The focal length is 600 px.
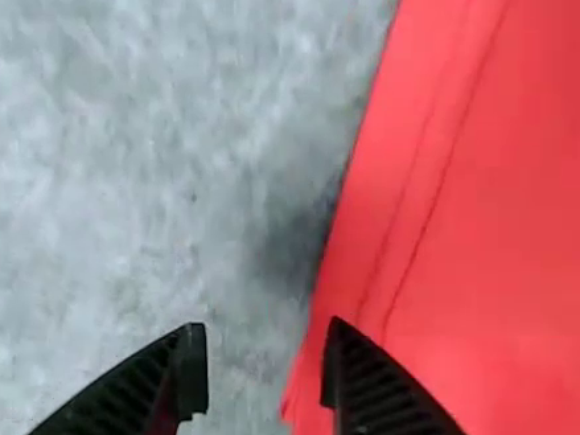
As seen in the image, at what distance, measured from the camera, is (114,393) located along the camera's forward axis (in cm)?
10.1

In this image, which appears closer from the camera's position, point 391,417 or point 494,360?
point 391,417

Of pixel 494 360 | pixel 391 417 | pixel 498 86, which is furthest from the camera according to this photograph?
pixel 494 360

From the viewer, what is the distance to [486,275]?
5.40 inches

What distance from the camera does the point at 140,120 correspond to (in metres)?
0.118

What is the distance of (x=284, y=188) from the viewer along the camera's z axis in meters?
0.128

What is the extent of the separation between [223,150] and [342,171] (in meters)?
0.025

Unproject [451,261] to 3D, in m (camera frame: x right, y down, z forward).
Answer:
(0.035, 0.010, 0.135)

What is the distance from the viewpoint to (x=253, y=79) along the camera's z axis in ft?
0.382

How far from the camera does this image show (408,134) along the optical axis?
0.123 metres

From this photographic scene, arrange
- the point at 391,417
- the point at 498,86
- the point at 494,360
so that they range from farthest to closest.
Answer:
the point at 494,360
the point at 498,86
the point at 391,417

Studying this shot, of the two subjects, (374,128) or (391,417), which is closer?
(391,417)

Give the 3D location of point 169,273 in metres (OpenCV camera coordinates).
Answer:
(-0.027, 0.013, 0.135)

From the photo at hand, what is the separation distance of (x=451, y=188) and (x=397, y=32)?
0.034 m

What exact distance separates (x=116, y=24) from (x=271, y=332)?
7.8 centimetres

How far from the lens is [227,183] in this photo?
0.413ft

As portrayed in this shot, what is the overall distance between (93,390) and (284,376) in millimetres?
62

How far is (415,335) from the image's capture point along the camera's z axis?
0.142m

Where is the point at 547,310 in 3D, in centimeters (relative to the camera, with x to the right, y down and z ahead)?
(5.9, 2.1, 14.4)

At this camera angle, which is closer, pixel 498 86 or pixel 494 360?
pixel 498 86

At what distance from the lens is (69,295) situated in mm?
136

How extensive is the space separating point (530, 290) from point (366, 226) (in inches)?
1.60
